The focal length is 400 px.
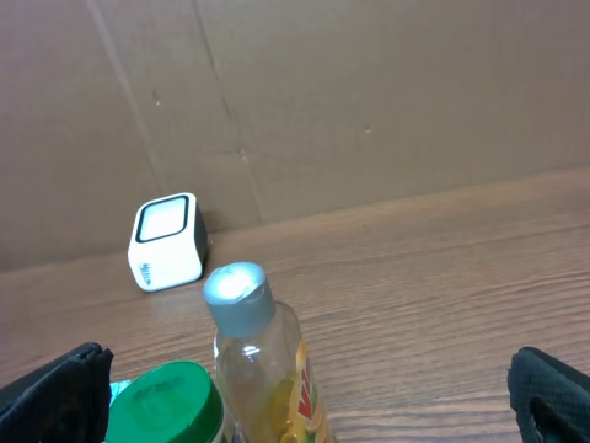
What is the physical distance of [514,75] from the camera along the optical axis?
1.706 ft

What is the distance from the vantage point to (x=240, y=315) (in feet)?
0.611

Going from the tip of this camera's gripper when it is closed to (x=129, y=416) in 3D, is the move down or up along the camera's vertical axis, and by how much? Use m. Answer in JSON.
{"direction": "down", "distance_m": 0.081}

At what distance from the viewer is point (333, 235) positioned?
562mm

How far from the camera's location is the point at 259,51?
0.550 meters

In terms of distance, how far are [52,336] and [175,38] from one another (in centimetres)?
42.1

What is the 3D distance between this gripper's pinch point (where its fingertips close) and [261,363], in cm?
10.8

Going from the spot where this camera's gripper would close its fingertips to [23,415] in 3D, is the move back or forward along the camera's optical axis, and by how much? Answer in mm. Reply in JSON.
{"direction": "back", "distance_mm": 24}

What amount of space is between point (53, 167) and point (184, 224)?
0.956 feet

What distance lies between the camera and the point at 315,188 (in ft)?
2.065

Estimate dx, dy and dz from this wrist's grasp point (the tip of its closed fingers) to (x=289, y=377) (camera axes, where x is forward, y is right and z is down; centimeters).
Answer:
(10.6, -0.8, 4.4)

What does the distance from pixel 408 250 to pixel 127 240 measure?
1.623ft

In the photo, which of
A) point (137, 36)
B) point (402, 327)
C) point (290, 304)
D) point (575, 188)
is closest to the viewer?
point (402, 327)

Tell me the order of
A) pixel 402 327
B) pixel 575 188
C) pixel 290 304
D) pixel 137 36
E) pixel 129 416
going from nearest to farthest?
pixel 129 416
pixel 402 327
pixel 290 304
pixel 575 188
pixel 137 36

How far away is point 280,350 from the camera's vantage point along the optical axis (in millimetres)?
199

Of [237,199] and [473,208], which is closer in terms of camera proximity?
[473,208]

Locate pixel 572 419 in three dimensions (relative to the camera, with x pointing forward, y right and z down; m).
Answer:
(0.069, 0.051, 0.036)

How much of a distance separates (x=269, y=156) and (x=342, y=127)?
12.0 centimetres

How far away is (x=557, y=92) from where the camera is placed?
0.522 m

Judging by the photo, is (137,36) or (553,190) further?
(137,36)

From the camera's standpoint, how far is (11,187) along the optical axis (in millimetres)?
702

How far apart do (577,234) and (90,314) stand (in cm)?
60.1

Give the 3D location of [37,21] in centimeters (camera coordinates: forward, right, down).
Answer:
(57.3, -35.8, -27.9)

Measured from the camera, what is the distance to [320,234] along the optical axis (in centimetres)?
57.6

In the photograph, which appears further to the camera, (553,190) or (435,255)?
(553,190)

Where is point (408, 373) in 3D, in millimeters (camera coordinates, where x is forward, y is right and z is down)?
(316, 92, 122)

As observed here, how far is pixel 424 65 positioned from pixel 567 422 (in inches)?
21.14
